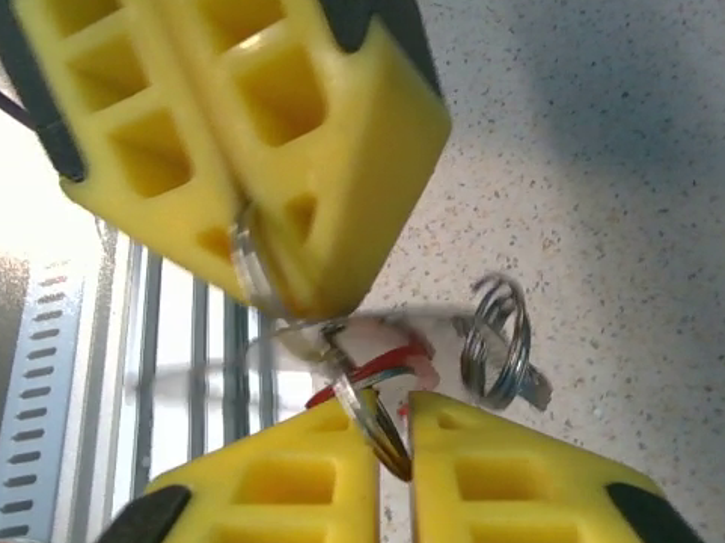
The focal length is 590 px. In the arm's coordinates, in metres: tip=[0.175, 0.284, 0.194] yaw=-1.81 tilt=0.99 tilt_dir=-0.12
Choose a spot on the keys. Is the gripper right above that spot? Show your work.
Keys: at (373, 417)
Going straight down, the gripper lands at: (475, 495)
Offset right in the image ≈ 0.000 m
Offset up in the image ≈ -0.002 m
Image right, in the arm's axes = (cos(yaw), sin(yaw)) = (cos(-1.81), sin(-1.81)) = (-0.237, -0.972)
Image up, in the arm's axes = (-sin(yaw), cos(yaw)) = (0.972, -0.237)
Move = offset right × image right + offset up × image up = 0.000 × (-0.237, -0.972) + (-0.002) × (0.972, -0.237) = (-0.002, 0.000) m
Goal = tip + move = (0.175, 0.284) + (-0.002, 0.000) = (0.173, 0.284) m
Length of the move = √((-0.002)² + 0.000²) = 0.002 m
Lined up (within 0.02 m)? 0.002 < 0.02, so yes
